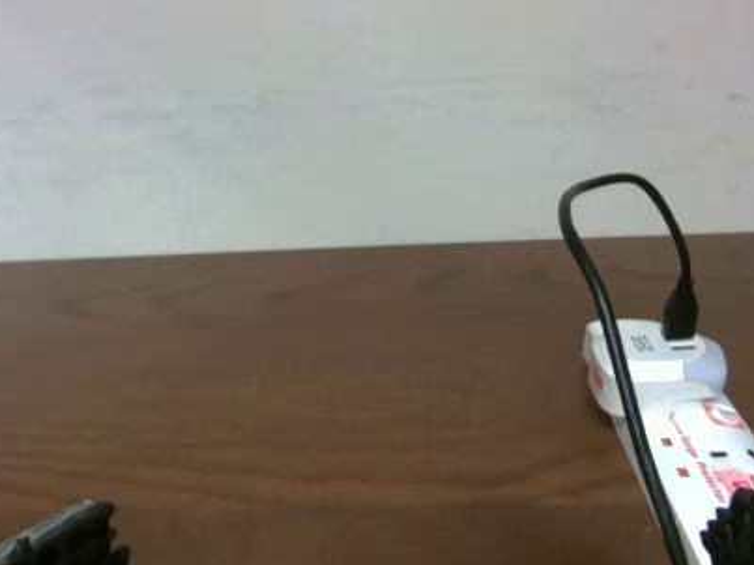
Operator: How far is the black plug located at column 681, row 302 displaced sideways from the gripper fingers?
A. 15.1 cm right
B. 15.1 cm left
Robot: A.
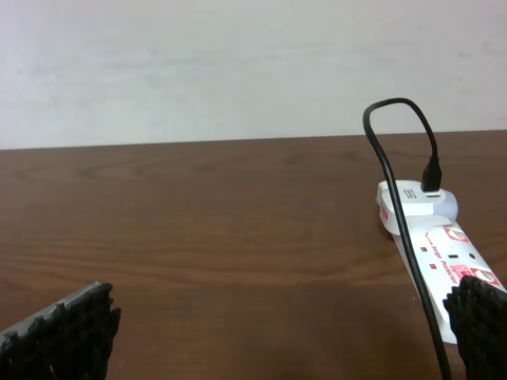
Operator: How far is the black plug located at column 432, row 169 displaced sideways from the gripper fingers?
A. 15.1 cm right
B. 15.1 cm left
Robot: A.
